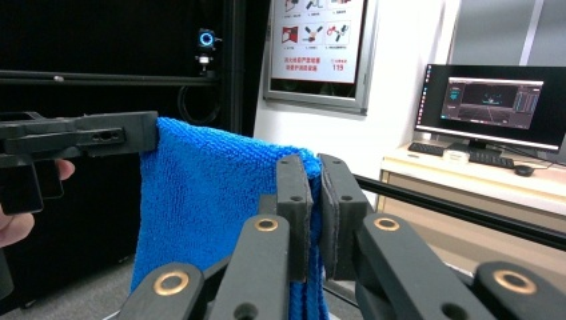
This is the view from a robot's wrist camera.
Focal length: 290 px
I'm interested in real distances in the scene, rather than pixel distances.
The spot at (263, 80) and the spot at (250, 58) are 0.24m apart.
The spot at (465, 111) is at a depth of 1.45m.
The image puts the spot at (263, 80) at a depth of 1.64m.
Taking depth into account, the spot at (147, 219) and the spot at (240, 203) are 0.09m apart.
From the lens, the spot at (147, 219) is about 0.20m away.
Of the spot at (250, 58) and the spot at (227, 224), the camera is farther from the spot at (250, 58).
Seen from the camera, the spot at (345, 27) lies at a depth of 1.30m.
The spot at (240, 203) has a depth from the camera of 0.14m.
